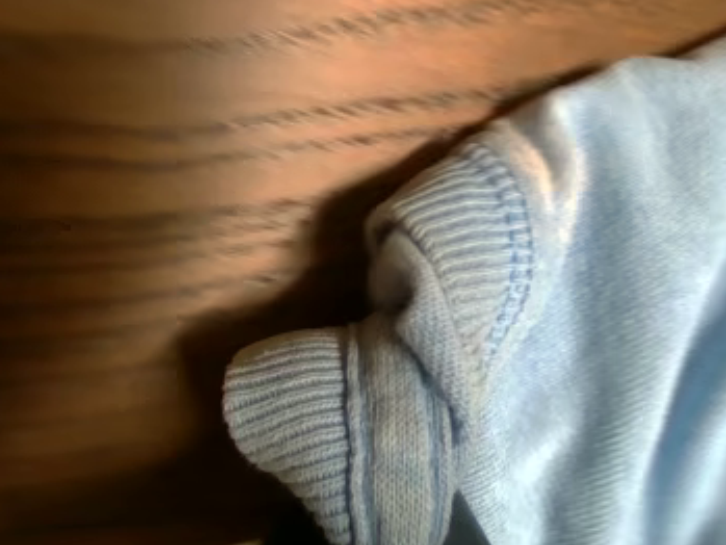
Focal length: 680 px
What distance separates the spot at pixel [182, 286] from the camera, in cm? The depth is 8.3 cm.
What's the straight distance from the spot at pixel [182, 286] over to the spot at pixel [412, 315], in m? Looks like 0.028 m.
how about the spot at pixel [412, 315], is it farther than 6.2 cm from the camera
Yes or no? yes
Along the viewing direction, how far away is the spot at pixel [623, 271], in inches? About 4.0 in.
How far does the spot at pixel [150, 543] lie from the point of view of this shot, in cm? Somewhere near 9.0 cm.
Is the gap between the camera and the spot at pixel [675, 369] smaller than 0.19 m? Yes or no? yes
